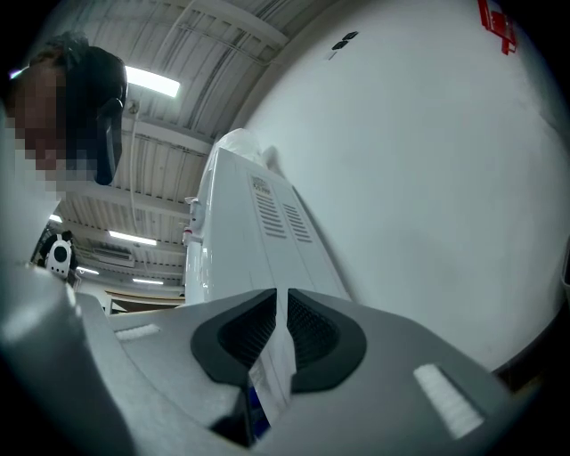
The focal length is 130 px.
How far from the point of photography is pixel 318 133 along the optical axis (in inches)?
17.71

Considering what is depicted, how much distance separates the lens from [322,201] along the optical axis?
37.9 centimetres

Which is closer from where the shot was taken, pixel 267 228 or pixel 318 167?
pixel 267 228

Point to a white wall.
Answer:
[419,142]

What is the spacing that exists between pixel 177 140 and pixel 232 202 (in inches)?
84.52

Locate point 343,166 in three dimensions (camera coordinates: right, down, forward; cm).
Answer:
(17.0, -16.5, 34.8)

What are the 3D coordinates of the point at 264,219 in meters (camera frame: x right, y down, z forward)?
(-0.034, -0.009, 0.252)

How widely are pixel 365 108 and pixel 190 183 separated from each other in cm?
289.4

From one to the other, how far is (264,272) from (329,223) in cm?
24.5

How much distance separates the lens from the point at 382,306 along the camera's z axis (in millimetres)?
209

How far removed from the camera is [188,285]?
0.31m

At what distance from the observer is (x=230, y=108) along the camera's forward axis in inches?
62.99

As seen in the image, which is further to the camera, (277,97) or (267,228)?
(277,97)

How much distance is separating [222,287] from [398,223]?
0.32 meters

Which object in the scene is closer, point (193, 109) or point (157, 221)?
point (193, 109)

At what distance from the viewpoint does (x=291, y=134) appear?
0.58 meters

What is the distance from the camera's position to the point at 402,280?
0.20 m

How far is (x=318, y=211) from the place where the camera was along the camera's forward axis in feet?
1.26
